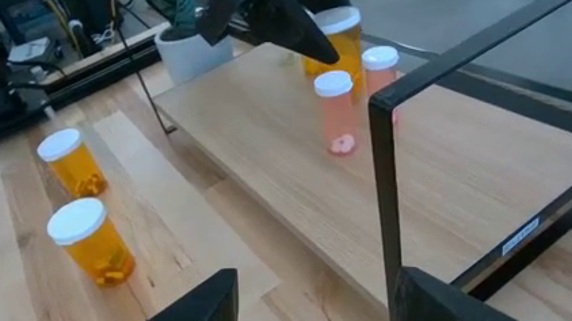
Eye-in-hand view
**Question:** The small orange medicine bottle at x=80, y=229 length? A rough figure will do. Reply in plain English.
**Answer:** I make the small orange medicine bottle at x=80, y=229 about 3 inches.

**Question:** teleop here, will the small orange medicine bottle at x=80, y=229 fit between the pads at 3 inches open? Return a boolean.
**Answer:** true

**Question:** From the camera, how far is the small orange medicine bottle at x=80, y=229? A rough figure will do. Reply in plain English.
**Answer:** Approximately 13 inches.

